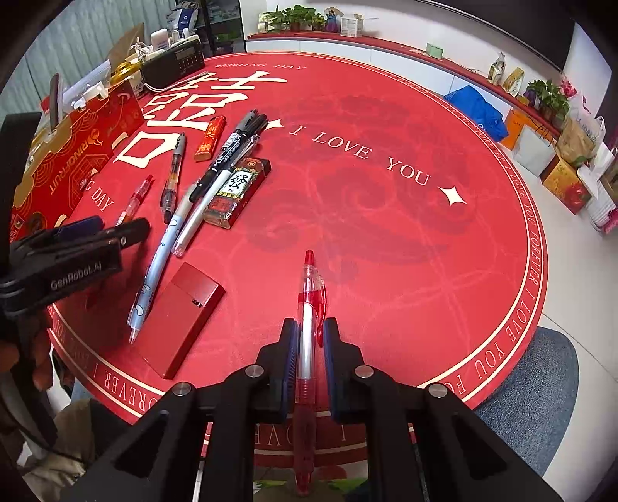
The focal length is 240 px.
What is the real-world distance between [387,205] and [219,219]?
12.5 centimetres

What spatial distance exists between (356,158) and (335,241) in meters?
0.09

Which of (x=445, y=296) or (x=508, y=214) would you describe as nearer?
(x=445, y=296)

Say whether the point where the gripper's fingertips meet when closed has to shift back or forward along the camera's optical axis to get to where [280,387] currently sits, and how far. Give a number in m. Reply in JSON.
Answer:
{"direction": "back", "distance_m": 0.060}

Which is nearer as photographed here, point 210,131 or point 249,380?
point 249,380

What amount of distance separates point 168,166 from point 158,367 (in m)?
0.20

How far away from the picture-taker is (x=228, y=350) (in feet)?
0.41

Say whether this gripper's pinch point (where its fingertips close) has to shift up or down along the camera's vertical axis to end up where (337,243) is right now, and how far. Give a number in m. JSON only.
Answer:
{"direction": "up", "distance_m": 0.050}

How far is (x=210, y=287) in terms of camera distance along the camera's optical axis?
0.13m

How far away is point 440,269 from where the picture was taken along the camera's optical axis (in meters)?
0.15

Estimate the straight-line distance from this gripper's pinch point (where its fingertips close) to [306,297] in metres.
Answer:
0.02

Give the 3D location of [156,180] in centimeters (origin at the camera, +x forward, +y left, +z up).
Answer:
(19.4, 15.7, 8.4)

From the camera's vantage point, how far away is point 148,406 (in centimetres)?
10.6

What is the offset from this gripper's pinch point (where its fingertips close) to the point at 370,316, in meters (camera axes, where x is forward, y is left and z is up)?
(0.005, -0.034, 0.006)

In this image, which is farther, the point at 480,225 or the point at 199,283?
the point at 480,225

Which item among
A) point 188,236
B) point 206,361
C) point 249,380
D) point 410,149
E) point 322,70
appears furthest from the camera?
point 322,70

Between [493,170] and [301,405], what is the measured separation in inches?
11.79

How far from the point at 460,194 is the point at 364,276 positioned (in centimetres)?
13.0

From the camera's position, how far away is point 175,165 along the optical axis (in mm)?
191

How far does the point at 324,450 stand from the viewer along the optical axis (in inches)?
3.94

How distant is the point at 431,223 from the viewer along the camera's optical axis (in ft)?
0.54

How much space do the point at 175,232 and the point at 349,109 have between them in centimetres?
23.7

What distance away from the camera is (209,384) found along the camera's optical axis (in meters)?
0.12

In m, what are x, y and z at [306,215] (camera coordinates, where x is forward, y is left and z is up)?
(0.168, 0.004, 0.034)

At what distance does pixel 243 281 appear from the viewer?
0.476 ft

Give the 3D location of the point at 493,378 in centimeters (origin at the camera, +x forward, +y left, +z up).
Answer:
(11.1, -12.1, -7.6)

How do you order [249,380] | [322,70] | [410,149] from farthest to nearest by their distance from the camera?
[322,70] > [410,149] > [249,380]
